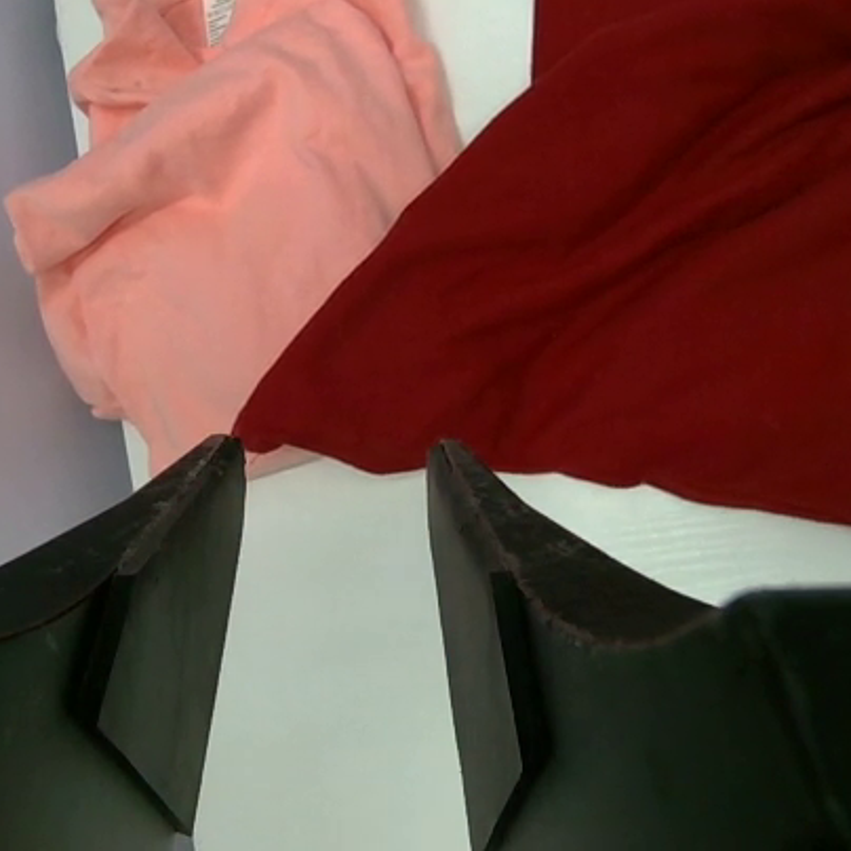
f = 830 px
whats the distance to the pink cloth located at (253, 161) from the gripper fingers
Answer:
10.4 inches
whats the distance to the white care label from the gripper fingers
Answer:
14.5 inches
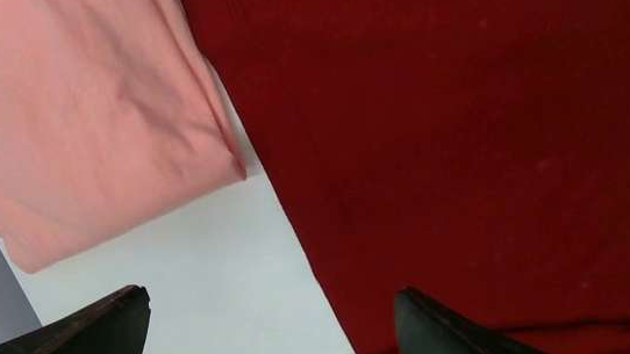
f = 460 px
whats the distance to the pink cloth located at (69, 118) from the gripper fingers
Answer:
6.6 inches
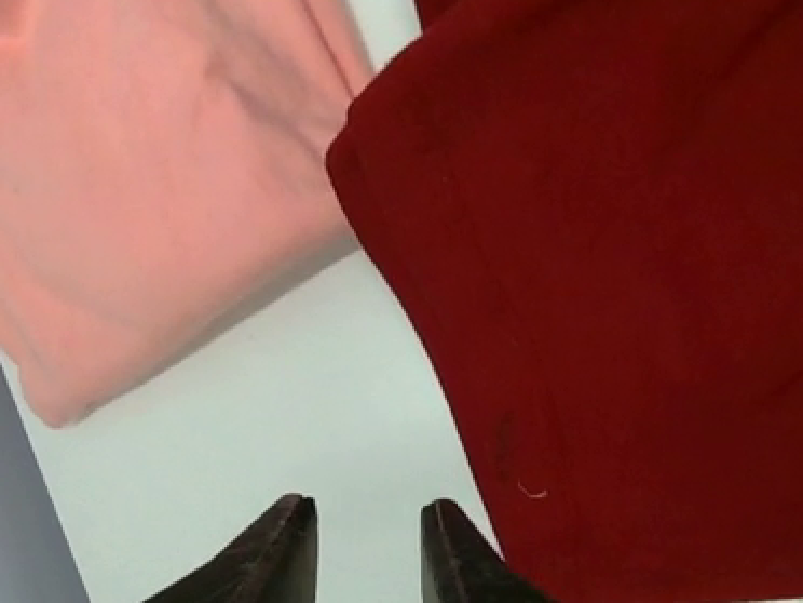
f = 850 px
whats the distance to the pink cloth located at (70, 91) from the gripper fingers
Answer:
8.8 inches
